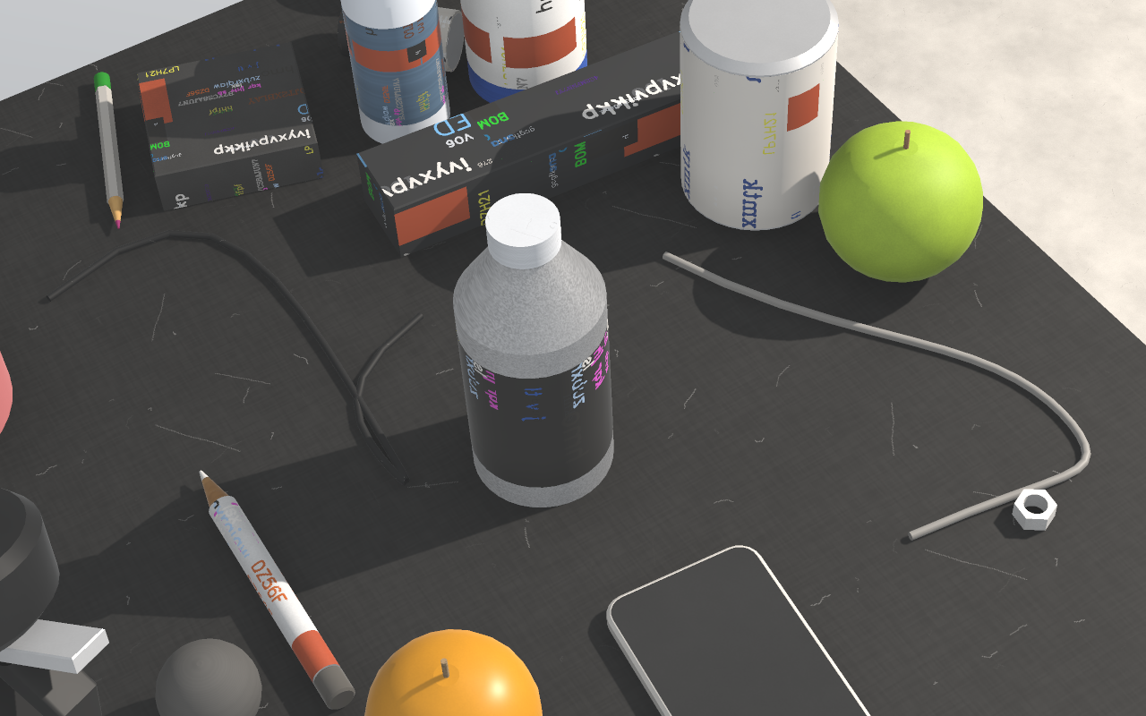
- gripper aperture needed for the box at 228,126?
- 8 centimetres
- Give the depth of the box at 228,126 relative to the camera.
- 105 centimetres
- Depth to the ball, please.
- 82 centimetres
